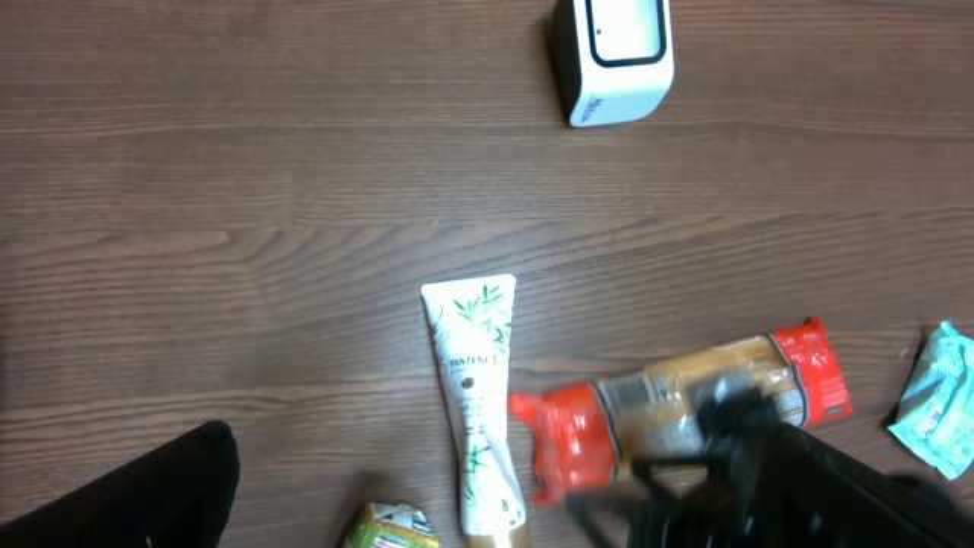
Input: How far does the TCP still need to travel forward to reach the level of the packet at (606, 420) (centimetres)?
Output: approximately 23.9 centimetres
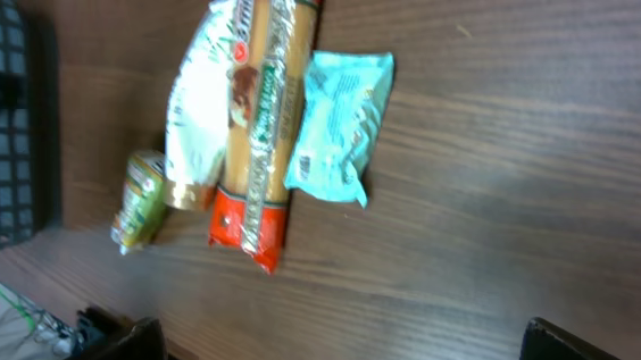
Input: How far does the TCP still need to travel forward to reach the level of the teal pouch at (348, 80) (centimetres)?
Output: approximately 24.5 centimetres
